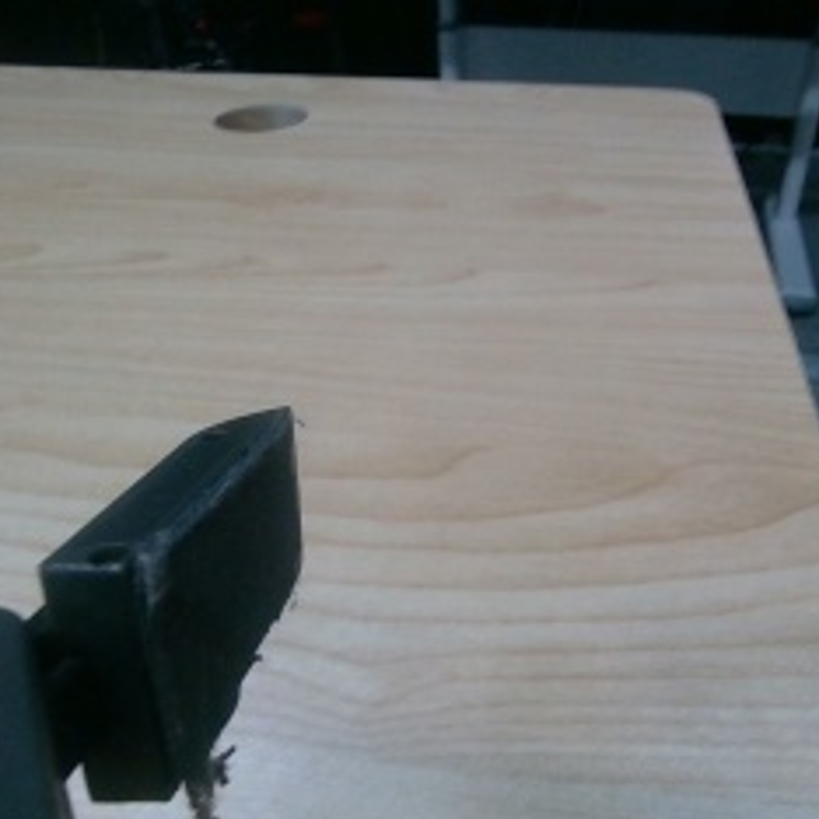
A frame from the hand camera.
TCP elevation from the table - 5.6 centimeters
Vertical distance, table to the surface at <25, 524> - 0.0 centimeters
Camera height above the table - 13.1 centimeters
